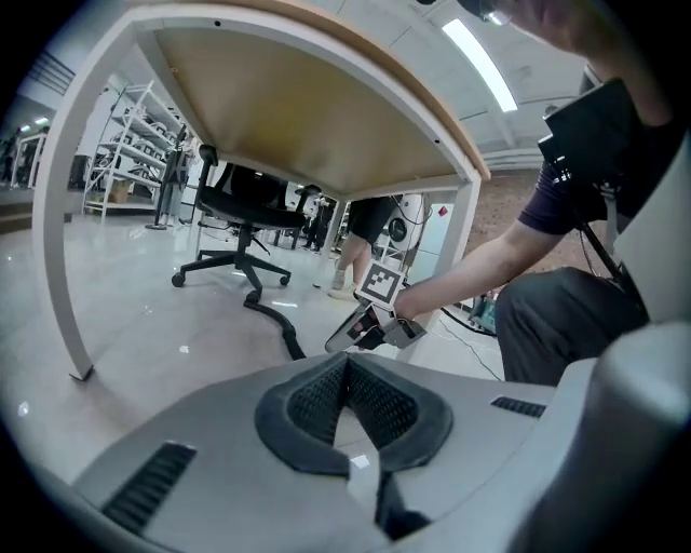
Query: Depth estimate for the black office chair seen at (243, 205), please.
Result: Approximately 59.0 centimeters
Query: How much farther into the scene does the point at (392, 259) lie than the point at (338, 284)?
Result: Approximately 163.0 centimeters
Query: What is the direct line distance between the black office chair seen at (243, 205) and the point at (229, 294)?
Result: Approximately 42.8 centimeters
